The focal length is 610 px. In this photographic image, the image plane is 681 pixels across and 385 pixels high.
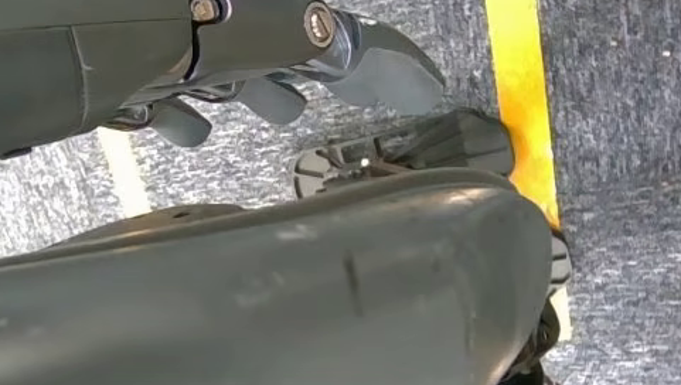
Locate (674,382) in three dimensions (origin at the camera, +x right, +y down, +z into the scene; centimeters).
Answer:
(34.0, 19.7, 65.6)

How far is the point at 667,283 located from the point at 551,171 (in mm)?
157

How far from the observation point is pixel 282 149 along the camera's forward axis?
0.690 m

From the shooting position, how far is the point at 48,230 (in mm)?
819

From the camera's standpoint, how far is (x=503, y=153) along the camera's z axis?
1.986 ft

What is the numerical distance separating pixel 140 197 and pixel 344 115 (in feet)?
0.927

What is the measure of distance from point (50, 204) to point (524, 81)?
617mm

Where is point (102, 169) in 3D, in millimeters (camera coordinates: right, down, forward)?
(-310, -31, 768)

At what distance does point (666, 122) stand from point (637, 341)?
225 millimetres

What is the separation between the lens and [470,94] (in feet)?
2.006

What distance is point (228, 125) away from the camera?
27.34 inches

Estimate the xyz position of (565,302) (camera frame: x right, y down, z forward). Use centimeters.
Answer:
(22.9, 11.4, 65.3)

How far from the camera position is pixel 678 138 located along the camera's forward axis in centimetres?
58.0

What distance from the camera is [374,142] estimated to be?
0.643m

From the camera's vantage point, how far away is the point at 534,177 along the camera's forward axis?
2.036 ft

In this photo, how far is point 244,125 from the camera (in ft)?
2.266

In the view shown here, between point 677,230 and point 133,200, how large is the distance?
59.1 cm
